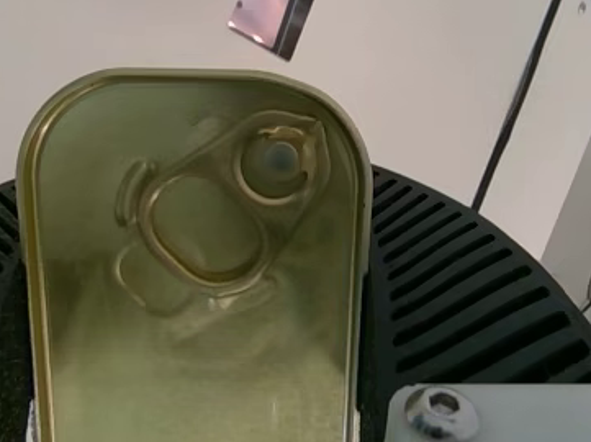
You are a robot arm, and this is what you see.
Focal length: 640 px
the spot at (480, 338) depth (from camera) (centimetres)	9
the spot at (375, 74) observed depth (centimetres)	48
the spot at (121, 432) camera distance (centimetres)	11
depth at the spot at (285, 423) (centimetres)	11
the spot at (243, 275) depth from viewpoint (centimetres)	11
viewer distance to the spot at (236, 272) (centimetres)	11
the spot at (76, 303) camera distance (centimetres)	11
